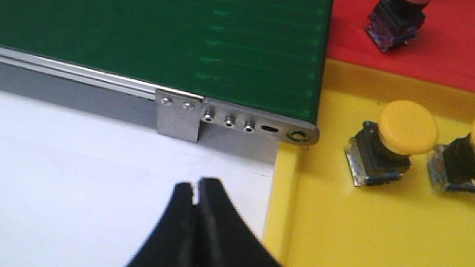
If the camera image were accidentally flipped horizontally twice, which side of the gripper would the yellow button seen at <407, 126> be on, right or left?
1: left 2: right
2
Would you need to subtract from the red tray seen at <450, 54>'s x-coordinate to reach the centre's x?
1: no 2: yes
2
For a person standing where the camera is and facing the same way, which hand, left or right, is farther from the yellow tray seen at <397, 252>?
1: left 2: right
1
Suppose the yellow tray seen at <397, 252> gets bumped rightward in the photo. Does that move it toward the centre?
1: no 2: yes
1
A crop window starts centred on the image; to move it farther from the red tray seen at <450, 54>, should it slide right or left?
1: left 2: right
1
